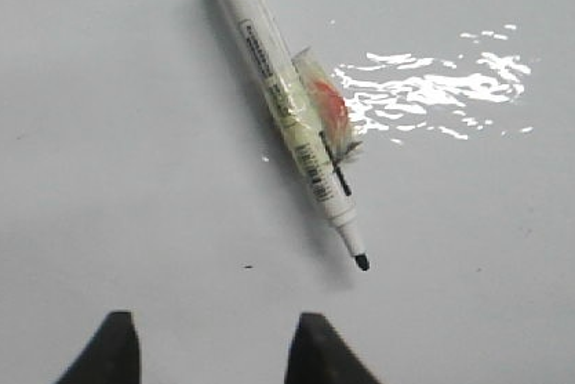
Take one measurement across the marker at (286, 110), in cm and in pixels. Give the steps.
Physical size ≈ 1.5 cm
Opposite edges: (273, 117), (310, 100)
Size in pixels = √((310 - 273)² + (117 - 100)²) = 41 px
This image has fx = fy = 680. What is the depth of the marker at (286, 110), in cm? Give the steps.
Depth = focal length × physical size / size in pixels = 680 × 1.5 / 41 = 24.9 cm
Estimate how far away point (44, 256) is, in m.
0.289
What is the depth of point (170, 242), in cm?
28.8
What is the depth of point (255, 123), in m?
0.282
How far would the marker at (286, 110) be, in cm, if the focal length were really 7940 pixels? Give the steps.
Depth = focal length × physical size / size in pixels = 7940 × 1.5 / 41 = 290.5 cm
